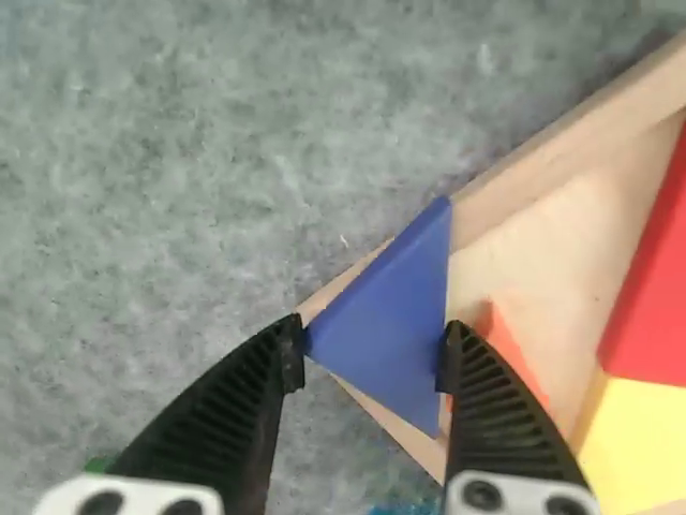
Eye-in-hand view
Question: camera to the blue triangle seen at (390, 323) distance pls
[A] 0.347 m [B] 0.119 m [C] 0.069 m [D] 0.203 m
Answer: [B]

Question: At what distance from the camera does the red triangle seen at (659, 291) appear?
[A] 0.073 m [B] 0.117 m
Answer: [B]

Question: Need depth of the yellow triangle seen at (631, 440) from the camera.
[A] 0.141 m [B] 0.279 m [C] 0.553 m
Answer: [A]

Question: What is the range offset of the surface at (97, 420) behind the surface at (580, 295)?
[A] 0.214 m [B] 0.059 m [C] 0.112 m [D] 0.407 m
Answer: [B]

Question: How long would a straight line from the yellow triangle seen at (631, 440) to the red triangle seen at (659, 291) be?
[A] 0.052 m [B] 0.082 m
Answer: [A]

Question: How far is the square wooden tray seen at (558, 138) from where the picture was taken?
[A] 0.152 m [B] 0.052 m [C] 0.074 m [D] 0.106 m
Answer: [D]

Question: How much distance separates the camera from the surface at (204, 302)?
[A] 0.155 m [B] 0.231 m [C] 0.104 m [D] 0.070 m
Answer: [A]

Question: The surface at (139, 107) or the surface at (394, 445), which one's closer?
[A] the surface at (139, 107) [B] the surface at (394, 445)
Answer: [A]

